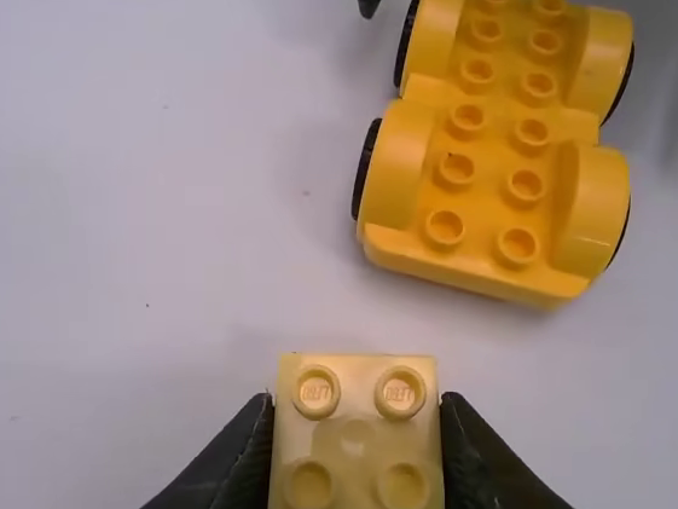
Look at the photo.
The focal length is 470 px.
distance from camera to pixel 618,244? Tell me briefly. Maybe 10.3cm.
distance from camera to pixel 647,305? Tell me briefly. Maybe 12.1cm.
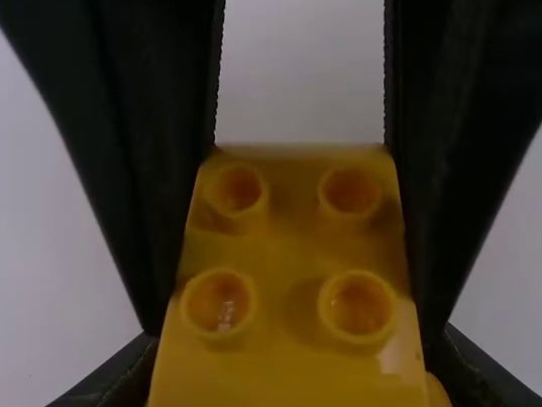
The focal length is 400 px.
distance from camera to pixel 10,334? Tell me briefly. Maybe 11.4cm.
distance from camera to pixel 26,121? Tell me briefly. Maybe 16.5cm.
